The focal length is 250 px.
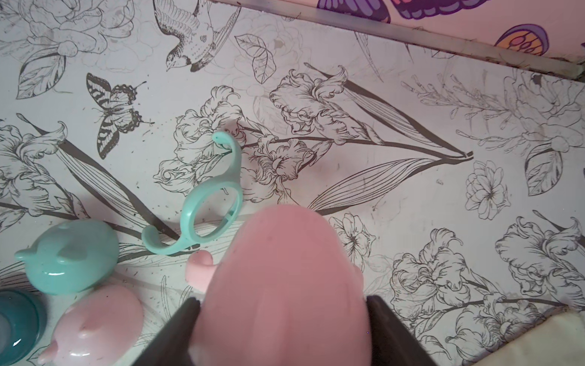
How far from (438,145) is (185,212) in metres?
0.29

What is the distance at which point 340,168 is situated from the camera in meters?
0.30

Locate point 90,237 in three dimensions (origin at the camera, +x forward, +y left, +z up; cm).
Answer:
(23.8, 19.6, -4.9)

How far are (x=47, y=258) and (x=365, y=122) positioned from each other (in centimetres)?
34.2

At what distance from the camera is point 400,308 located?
29.1 cm

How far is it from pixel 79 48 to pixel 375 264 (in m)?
0.42

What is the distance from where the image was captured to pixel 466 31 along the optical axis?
33.6 cm

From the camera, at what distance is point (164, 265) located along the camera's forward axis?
0.892 feet

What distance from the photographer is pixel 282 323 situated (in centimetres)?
7.8

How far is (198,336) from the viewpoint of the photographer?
0.09 meters

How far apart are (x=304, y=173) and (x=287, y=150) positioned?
0.03 m

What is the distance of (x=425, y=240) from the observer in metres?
0.30

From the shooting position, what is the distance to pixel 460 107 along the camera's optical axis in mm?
320

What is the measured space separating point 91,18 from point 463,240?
19.99 inches

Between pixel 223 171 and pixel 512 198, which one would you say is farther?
pixel 512 198

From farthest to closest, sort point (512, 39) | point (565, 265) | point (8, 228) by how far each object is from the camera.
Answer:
point (512, 39) → point (565, 265) → point (8, 228)

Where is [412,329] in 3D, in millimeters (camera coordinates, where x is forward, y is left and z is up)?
(291, -131, -149)

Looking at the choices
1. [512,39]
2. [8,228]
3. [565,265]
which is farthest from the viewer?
[512,39]

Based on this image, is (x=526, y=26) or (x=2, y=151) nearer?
(x=2, y=151)

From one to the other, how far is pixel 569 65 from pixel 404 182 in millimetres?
305

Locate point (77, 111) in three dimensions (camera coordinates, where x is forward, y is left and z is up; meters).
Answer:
(0.277, 0.248, 0.077)

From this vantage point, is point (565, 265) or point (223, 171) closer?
point (223, 171)

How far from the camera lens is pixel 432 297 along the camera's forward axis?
296 mm
